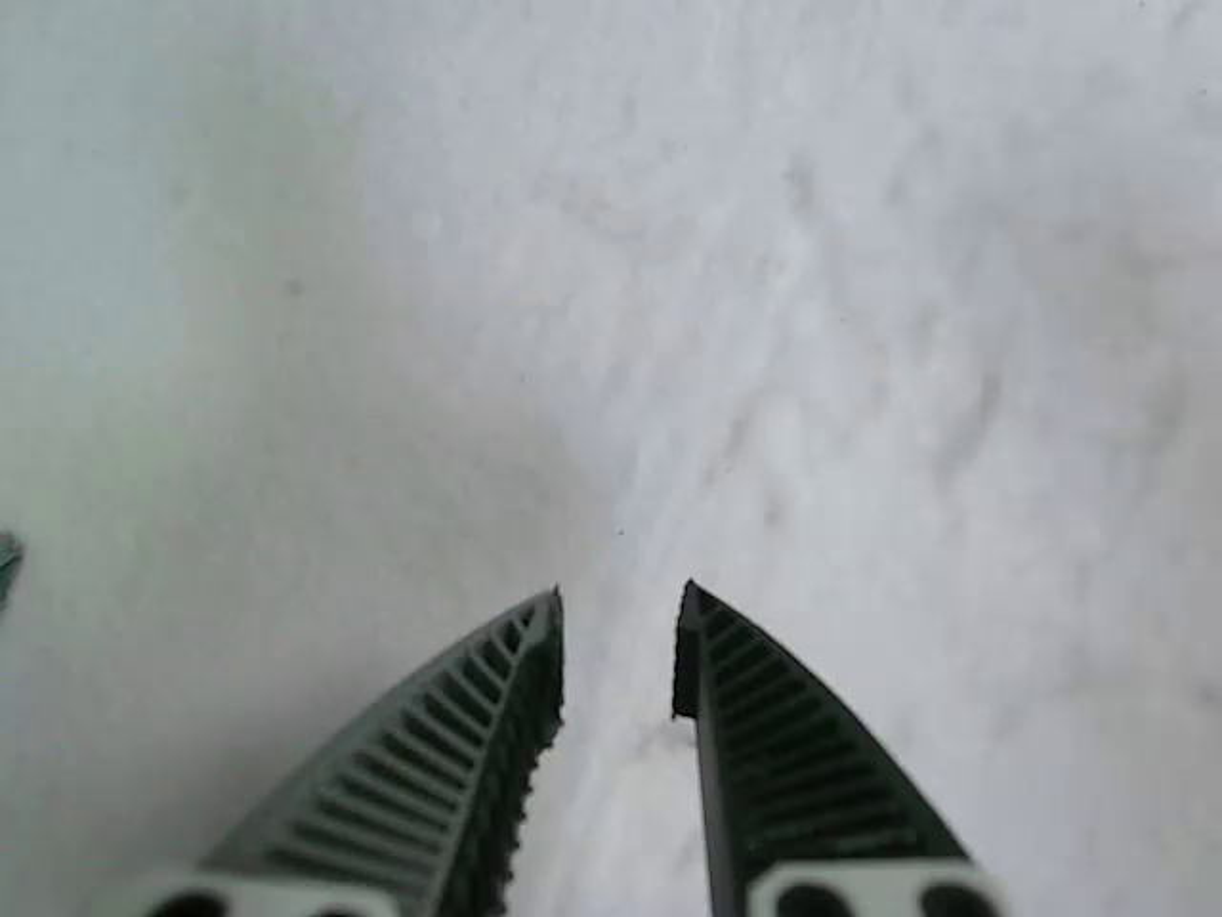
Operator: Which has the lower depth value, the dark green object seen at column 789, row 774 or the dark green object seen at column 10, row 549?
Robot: the dark green object seen at column 789, row 774
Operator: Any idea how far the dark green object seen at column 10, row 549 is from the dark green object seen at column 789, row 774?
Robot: 7.1 in
